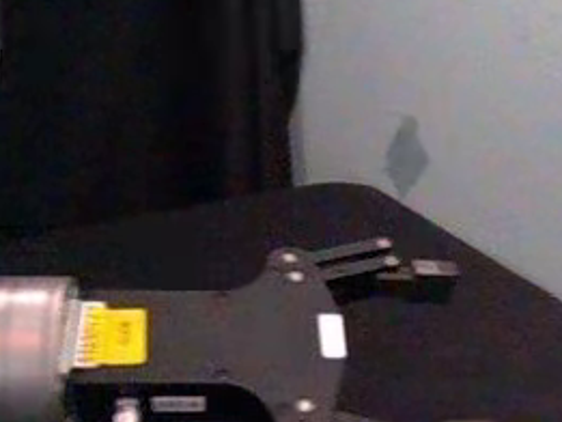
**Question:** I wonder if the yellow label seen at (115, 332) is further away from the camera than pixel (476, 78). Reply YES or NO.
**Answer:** NO

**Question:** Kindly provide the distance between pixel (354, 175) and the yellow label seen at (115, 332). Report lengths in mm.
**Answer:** 580 mm

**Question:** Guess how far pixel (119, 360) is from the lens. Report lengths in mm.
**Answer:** 292 mm

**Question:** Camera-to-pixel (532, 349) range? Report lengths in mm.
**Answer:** 537 mm

